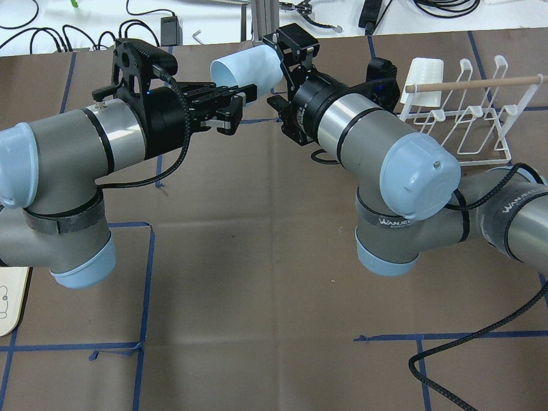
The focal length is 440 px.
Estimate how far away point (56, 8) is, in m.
1.29
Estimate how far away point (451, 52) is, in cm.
103.6
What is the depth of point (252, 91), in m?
0.59
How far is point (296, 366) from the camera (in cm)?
76.7
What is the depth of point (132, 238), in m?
0.89
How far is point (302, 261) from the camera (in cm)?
84.2
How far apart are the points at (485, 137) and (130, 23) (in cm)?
94.8
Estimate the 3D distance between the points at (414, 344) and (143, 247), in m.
0.53
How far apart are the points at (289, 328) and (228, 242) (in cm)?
20.5
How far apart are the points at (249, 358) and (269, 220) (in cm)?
26.9
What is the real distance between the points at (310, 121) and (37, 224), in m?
0.32
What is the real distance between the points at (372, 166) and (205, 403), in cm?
51.5
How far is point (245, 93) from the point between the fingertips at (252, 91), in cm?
2.7
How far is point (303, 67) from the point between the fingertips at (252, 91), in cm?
9.3
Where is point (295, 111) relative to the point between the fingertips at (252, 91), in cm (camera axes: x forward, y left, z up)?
-6.8, -5.5, -4.5
